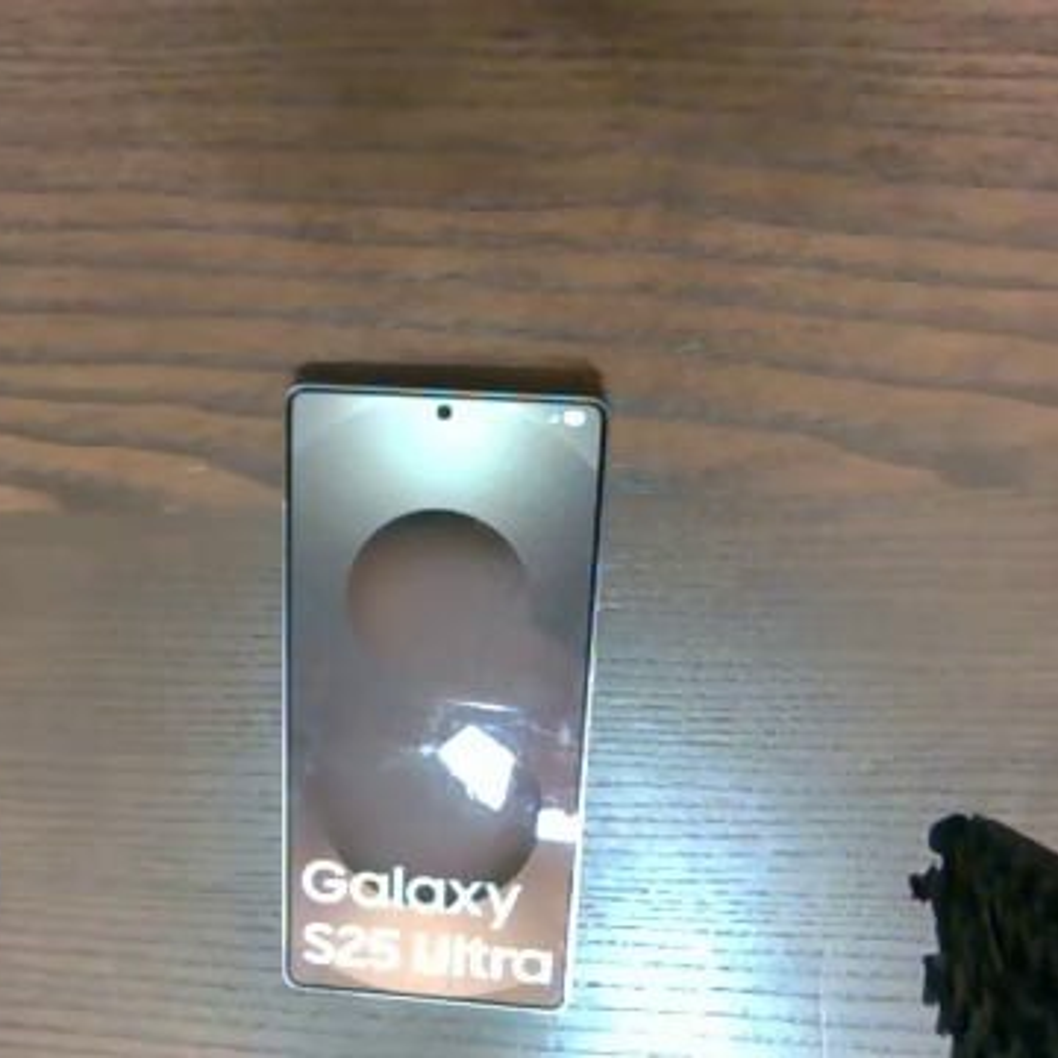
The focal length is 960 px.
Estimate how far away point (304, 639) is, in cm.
24.0
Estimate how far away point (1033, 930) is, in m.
0.08
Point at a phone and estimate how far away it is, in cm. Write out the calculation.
Location: (442, 471)
Opposite edges: (285, 679), (590, 696)
Apparent size = √((590 - 285)² + (696 - 679)²) = 305 px
True size ≈ 7.7 cm
Depth = focal length × true size / apparent size = 960 × 7.7 / 305 = 24.2 cm
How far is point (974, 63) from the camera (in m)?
0.22
